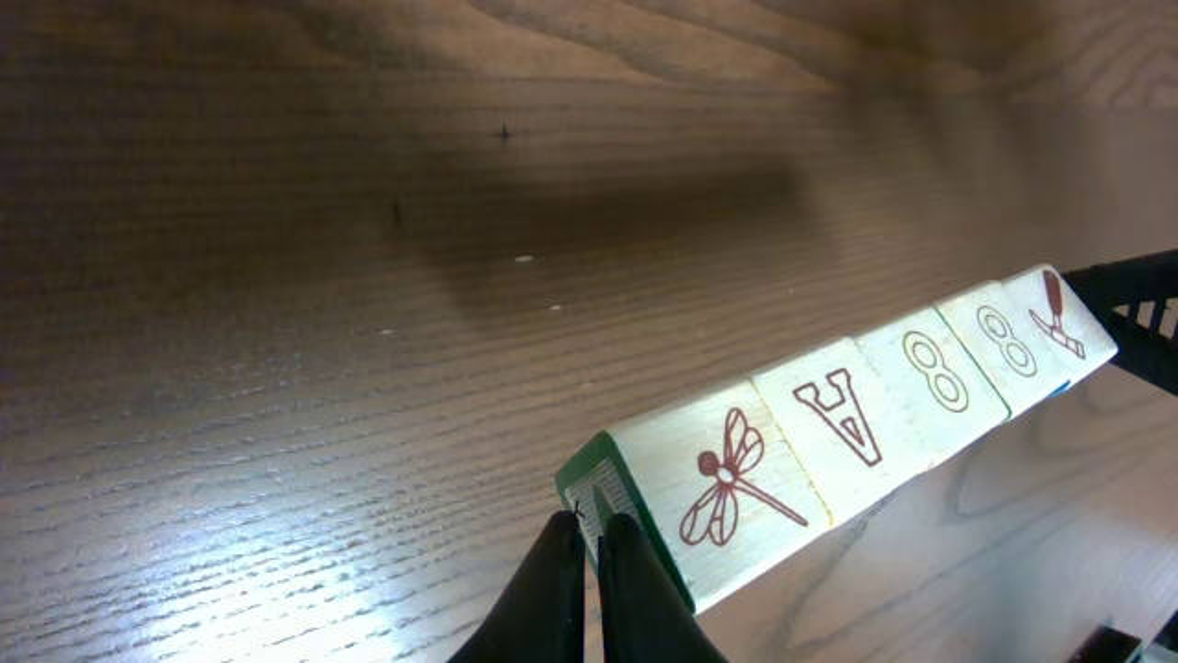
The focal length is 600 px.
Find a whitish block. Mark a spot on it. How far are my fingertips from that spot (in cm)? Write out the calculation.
Where the fingertips would meet: at (587, 544), depth ≈ 9.5 cm
Whitish block: at (1004, 341), depth ≈ 14.6 cm
Ahead = object depth - fingertip depth = 14.6 - 9.5 = 5.1 cm
Right of the fingertips ≈ 10.2 cm
Down from the fingertips ≈ -3.2 cm
Distance = √(ahead² + right² + down²) = √(5.1² + 10.2² + (-3.2)²) = 11.8 cm
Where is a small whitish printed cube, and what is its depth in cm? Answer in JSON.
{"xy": [853, 439], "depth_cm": 11.5}
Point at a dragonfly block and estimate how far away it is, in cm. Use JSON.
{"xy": [692, 466], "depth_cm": 9.9}
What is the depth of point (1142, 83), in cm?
43.3
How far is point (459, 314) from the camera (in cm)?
16.5
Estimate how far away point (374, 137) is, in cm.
15.0
